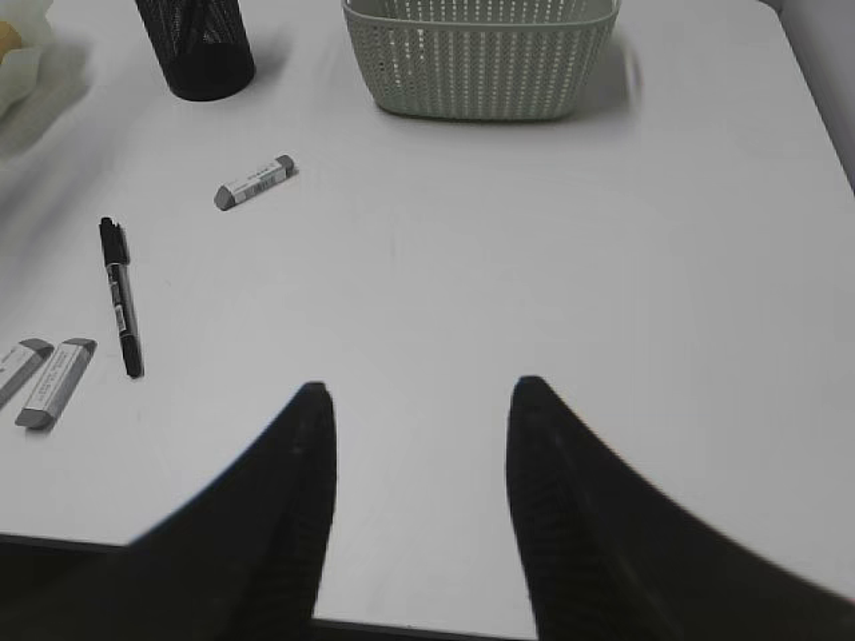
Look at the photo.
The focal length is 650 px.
In the gripper frame, how far must I translate up or down so I'm aligned with the basket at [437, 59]? Tell me briefly.
Answer:
A correction of 3.1 centimeters up.
In this image, is the grey-and-white eraser at [274, 172] less than 69 centimeters from the tips of the fingers?
Answer:
yes
which way to nudge the arm for the basket, left or right
Tell me briefly.
Answer:
Right!
Forward gap along the approach axis between gripper tips and the basket? Tell me briefly.
Answer:
42.3 centimeters along the approach axis.
